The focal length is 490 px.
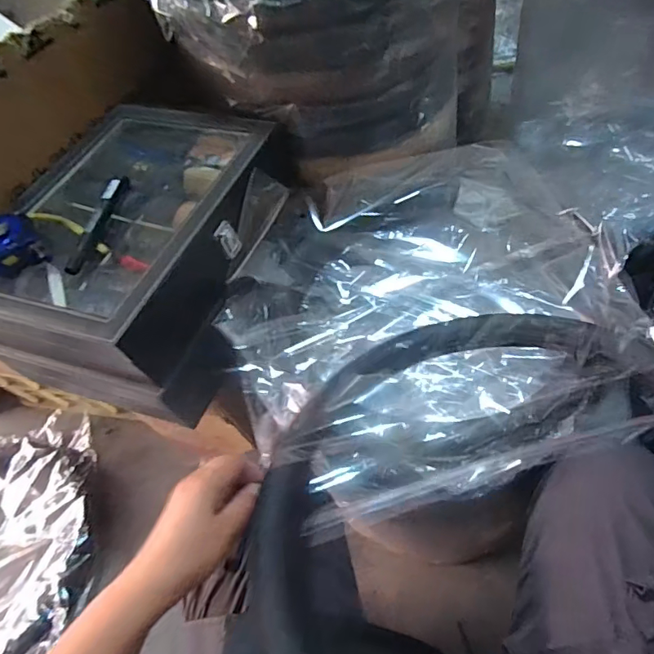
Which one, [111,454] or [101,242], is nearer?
[101,242]

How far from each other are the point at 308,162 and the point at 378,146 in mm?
101

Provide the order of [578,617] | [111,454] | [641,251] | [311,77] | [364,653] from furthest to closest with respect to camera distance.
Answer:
[111,454] → [641,251] → [311,77] → [364,653] → [578,617]

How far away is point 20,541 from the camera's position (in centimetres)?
96.1

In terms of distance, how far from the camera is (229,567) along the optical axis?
1.382 ft

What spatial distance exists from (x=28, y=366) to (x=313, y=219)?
38.3cm

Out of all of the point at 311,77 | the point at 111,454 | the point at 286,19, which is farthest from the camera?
the point at 111,454

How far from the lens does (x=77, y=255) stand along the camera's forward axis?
1.793 ft

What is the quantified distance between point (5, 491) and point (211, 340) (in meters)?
0.649

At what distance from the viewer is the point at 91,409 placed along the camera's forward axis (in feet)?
3.425

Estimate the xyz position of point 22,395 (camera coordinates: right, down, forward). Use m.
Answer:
(-0.575, 0.135, 1.092)

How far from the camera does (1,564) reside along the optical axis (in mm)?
926

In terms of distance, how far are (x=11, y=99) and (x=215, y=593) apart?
0.569 metres

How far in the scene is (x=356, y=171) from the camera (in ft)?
2.268

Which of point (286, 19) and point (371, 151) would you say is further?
point (371, 151)

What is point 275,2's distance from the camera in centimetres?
51.2

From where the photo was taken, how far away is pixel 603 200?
714 mm

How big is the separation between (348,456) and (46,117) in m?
0.545

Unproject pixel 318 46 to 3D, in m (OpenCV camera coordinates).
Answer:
(-0.002, -0.319, 0.570)

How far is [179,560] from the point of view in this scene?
14.22 inches

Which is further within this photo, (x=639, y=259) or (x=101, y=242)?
(x=639, y=259)

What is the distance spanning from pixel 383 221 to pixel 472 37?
0.502 m

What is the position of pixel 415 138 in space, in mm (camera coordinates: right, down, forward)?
(135, -269, 687)
